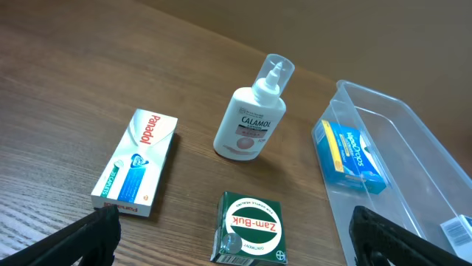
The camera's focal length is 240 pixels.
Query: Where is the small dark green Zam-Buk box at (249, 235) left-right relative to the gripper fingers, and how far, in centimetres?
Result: I'd say 1.3 cm to the right.
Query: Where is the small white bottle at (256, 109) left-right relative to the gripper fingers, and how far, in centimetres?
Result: I'd say 2.1 cm to the right.
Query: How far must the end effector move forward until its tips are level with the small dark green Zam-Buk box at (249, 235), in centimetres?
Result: It's 8.5 cm.
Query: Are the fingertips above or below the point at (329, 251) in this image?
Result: In the image, the fingertips are above the point at (329, 251).
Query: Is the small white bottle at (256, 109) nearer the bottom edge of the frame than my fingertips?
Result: No.
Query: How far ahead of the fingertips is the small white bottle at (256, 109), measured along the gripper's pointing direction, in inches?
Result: The small white bottle at (256, 109) is 6.5 in ahead.
